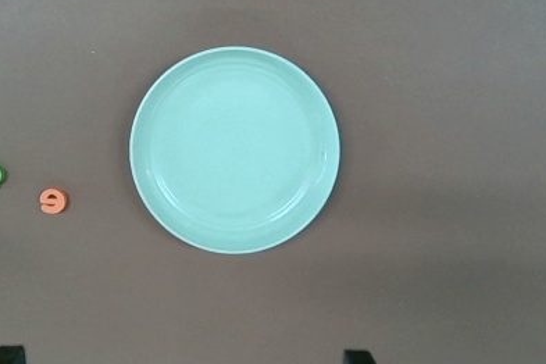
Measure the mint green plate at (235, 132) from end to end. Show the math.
Actual size ≈ 19.9 cm
Edge pixels: (129, 150), (339, 150)
Apparent size = 339 − 129 = 210 px
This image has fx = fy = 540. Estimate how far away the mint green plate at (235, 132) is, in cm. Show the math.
Distance = focal length × actual size ÷ apparent size = 540 × 19.9 ÷ 210 = 51.2 cm
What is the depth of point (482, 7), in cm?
50.5
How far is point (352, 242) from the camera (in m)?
0.550
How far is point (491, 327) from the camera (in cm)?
56.5
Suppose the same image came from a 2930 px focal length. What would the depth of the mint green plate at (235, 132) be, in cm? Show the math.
Distance = focal length × actual size ÷ apparent size = 2930 × 19.9 ÷ 210 = 277.7 cm
